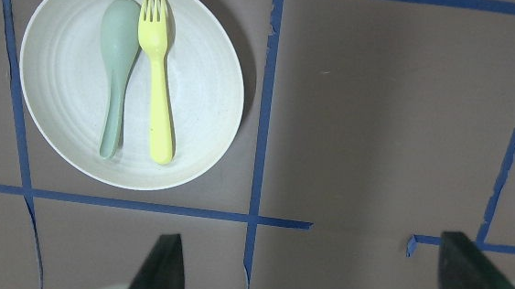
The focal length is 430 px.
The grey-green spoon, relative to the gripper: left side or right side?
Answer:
left
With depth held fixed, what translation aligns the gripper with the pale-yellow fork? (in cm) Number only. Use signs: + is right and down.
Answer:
-12.6, -4.7
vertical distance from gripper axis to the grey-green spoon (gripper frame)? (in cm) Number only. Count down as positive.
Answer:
-5.5
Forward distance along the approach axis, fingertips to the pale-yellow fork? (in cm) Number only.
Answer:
24.1
